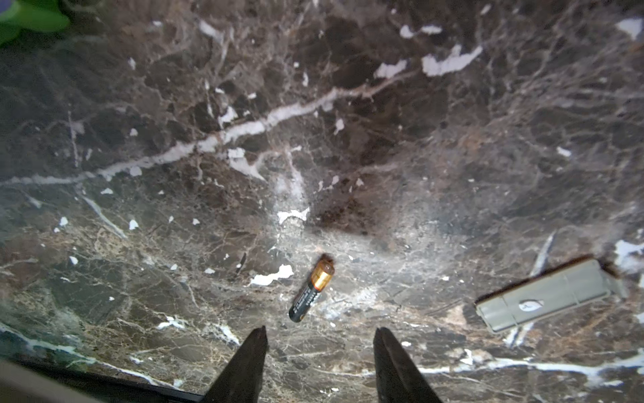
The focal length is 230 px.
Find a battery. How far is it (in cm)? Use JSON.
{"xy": [323, 273], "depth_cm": 12.4}
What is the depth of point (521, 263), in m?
0.115
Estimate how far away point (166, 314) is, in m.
0.173
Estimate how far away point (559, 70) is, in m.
0.085
